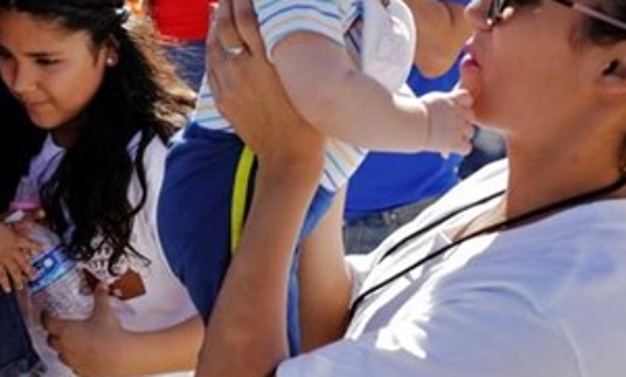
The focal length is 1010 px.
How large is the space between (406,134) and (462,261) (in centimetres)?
22

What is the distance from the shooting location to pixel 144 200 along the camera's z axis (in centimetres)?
199

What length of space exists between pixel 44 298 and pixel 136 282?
0.19 meters

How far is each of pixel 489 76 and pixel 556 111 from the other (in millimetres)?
113

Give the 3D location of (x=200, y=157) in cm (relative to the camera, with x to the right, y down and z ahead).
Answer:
(-18, -5, 164)

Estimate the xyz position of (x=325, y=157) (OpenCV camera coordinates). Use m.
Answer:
(0.02, -0.05, 1.55)

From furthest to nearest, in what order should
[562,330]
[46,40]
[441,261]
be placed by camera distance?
[46,40]
[441,261]
[562,330]

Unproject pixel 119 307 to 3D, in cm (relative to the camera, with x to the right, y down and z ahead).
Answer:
(-40, 24, 206)

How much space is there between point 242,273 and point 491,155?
3.68 metres

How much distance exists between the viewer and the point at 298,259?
165 cm

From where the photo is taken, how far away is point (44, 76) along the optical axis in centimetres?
197

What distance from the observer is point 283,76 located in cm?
145

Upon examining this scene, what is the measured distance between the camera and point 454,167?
3428 millimetres

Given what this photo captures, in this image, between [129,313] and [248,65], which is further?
[129,313]

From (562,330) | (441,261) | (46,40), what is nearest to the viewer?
(562,330)

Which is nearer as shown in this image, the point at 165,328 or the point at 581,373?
the point at 581,373

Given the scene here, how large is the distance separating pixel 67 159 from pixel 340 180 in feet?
2.19

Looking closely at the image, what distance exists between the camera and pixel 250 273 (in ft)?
4.53

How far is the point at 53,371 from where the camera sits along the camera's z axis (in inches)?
84.0

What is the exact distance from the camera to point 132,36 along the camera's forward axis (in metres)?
2.11

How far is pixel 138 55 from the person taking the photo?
2.10 meters

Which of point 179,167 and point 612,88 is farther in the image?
point 179,167

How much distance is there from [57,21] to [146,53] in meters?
0.23
